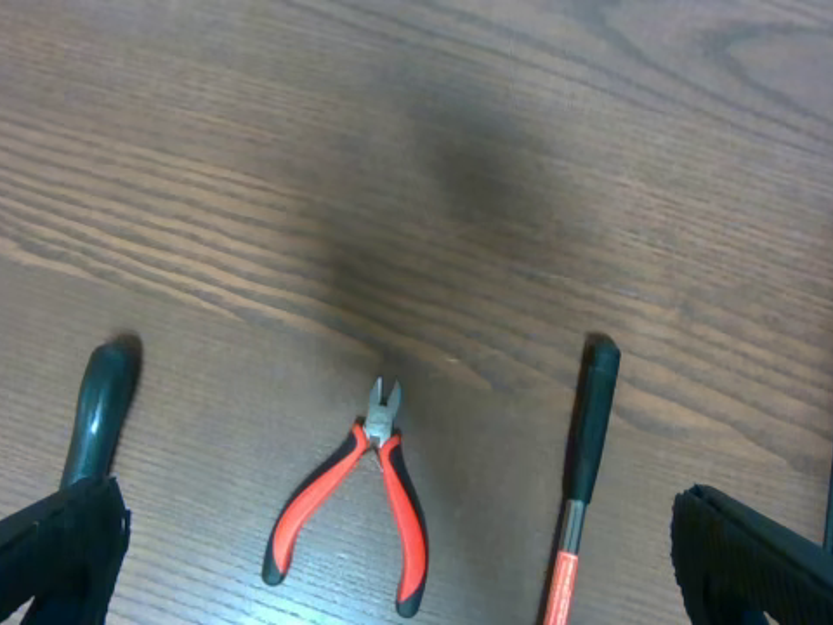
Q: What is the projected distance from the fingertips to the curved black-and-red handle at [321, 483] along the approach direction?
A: 13.5 centimeters
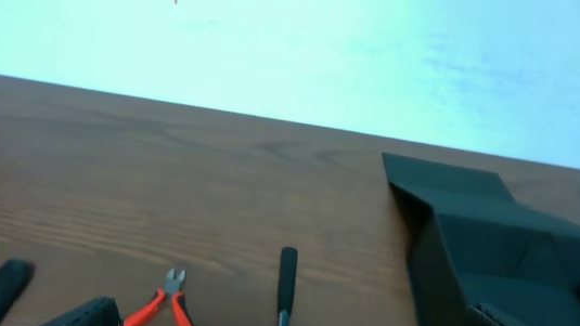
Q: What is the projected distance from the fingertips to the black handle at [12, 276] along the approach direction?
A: 16.0 centimeters
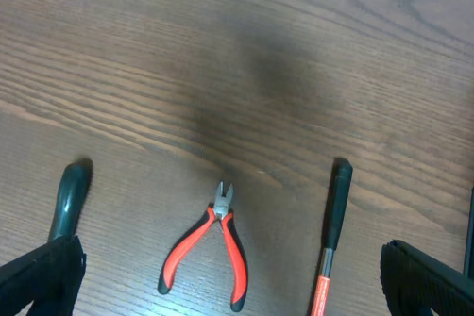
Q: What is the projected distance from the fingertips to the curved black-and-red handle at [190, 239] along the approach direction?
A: 13.4 centimeters
